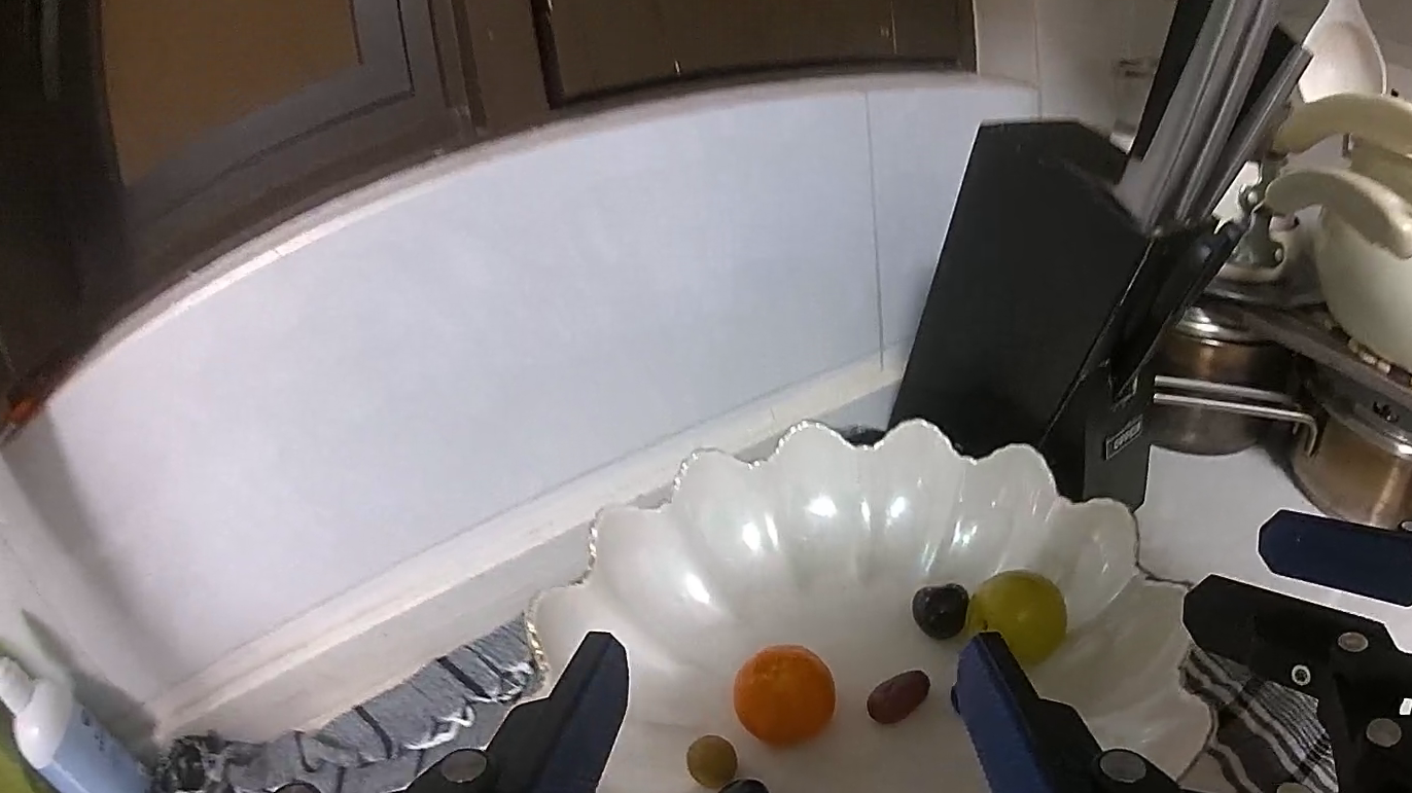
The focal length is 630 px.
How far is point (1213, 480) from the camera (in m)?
0.385
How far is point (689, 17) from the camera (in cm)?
31.3
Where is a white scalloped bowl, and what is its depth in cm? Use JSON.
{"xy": [813, 544], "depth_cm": 34.8}
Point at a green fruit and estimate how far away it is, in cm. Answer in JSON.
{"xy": [1019, 605], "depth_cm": 26.4}
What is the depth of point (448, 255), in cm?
25.5
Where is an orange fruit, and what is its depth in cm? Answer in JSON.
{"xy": [785, 688], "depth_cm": 25.4}
